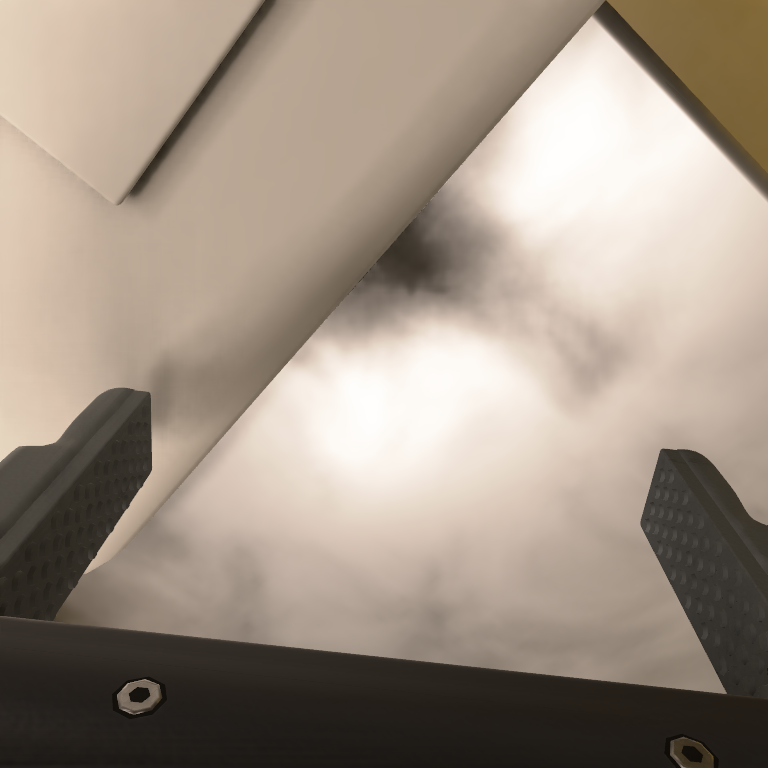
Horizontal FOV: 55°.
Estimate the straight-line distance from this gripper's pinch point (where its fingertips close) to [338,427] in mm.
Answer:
53

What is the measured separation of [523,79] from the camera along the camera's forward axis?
0.492ft

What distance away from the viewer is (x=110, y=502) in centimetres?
13.9

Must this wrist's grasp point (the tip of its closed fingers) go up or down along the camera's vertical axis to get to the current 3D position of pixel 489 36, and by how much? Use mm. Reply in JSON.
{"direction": "up", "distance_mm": 83}

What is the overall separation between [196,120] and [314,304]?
0.150 feet

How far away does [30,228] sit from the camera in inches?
6.19

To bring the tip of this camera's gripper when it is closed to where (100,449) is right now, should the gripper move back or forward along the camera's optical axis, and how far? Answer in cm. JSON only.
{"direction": "back", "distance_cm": 3.0}

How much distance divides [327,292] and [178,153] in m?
0.043

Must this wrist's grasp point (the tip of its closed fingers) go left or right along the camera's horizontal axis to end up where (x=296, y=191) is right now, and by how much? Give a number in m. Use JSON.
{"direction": "left", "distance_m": 0.022}

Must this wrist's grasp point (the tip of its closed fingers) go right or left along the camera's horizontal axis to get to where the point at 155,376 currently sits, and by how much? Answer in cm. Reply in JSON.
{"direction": "left", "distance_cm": 5.7}

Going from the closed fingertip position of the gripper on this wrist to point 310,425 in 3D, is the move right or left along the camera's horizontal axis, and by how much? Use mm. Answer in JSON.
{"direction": "left", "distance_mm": 25}

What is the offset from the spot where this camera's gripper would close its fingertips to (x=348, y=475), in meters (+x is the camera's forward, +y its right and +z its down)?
(0.056, -0.014, 0.011)

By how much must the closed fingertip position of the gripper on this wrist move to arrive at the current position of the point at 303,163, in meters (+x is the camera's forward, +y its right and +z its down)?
(-0.013, -0.020, -0.062)

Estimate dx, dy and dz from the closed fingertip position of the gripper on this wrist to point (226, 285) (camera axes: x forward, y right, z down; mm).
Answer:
(-2, -38, -38)

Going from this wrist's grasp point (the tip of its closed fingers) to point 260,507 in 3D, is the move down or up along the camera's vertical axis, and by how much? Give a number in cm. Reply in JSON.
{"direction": "down", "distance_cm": 2.1}

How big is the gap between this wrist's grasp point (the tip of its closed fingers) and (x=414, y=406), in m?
0.048

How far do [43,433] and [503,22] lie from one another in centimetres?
13.7

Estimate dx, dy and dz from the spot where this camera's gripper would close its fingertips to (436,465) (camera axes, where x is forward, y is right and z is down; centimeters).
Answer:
(5.4, 1.2, 0.7)

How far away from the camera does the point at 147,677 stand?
2.71 inches

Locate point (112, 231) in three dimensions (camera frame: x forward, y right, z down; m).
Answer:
(0.157, -0.058, -0.033)
